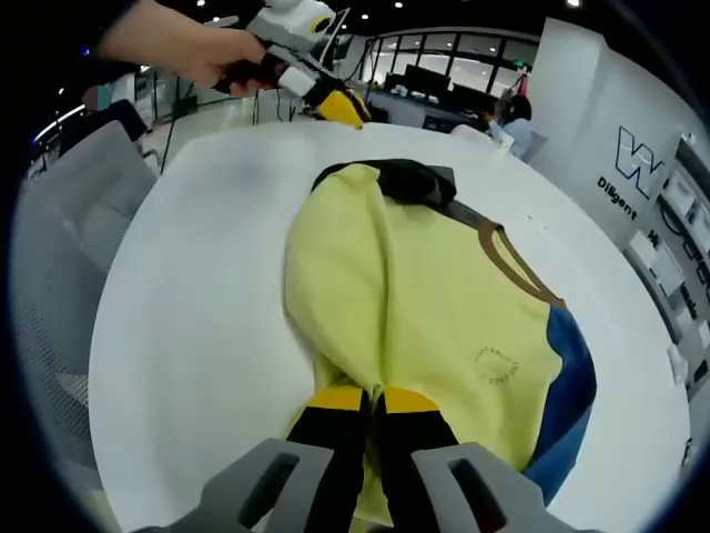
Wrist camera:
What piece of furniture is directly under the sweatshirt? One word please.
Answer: table
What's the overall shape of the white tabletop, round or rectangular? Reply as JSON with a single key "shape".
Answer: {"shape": "round"}
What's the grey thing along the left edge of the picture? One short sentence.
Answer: It's a grey mesh-backed chair.
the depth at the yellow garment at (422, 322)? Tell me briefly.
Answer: The yellow garment at (422, 322) sits about 0.136 m away.
